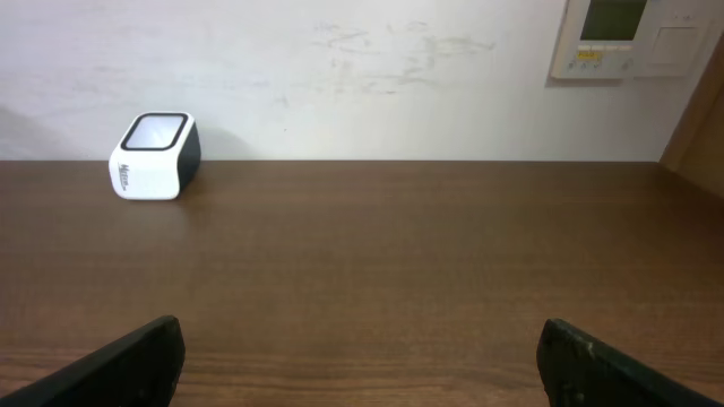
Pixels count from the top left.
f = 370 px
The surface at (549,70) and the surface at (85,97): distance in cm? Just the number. 73.5
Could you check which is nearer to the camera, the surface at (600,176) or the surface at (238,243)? surface at (238,243)
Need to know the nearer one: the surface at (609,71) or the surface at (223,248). surface at (223,248)
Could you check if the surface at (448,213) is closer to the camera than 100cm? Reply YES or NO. YES
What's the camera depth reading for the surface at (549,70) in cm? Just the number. 57.6
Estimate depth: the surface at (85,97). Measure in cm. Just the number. 57.4
